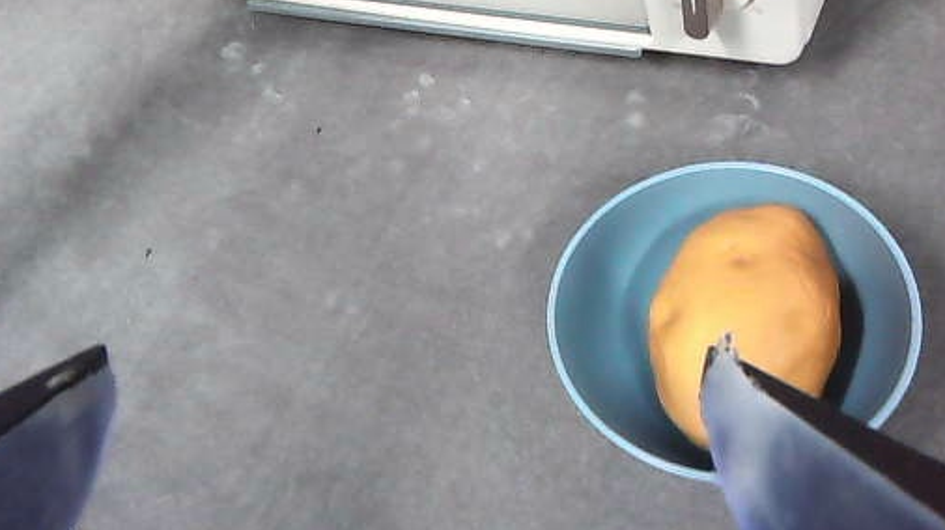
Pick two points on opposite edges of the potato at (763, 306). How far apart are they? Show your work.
True span ≈ 7.2 cm
Edges: (650, 359), (837, 273)
Span in the image = √((837 − 650)² + (359 − 273)²) = 206 px
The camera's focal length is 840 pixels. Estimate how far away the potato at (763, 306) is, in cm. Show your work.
Distance from the camera = focal length × true span ÷ span in the image = 840 × 7.2 ÷ 206 = 29.4 cm
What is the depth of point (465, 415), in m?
0.368
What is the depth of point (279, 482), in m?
0.385
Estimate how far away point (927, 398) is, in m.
0.308
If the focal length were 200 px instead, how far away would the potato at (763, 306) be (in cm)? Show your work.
Distance from the camera = focal length × true span ÷ span in the image = 200 × 7.2 ÷ 206 = 7.0 cm
